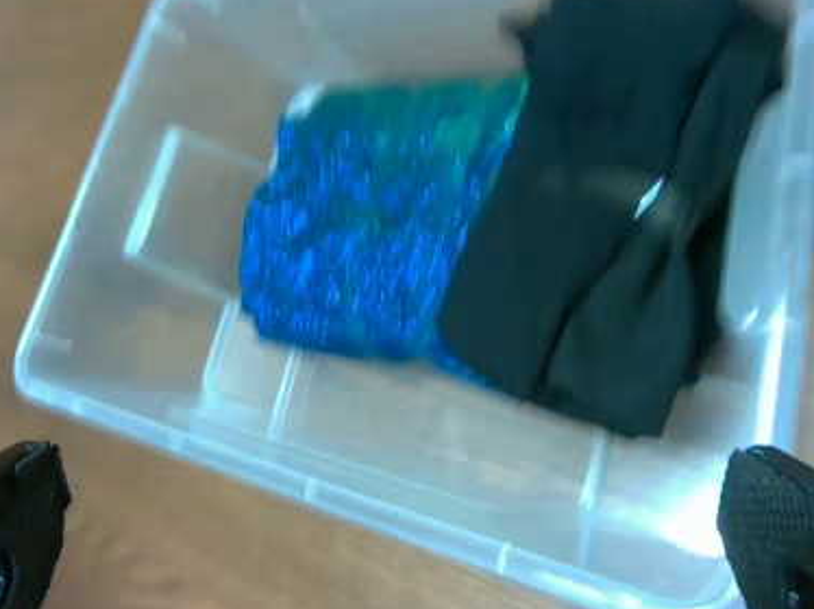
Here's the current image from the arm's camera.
**Question:** Ignoring the half of the frame that the dark cloth at (580, 305) is in, which half remains to look at, right or left?
**Answer:** Left.

**Question:** For a person standing where the camera is and facing the same way, which hand, left or right, is farther from the container at (569, 507)?
**Answer:** Left.

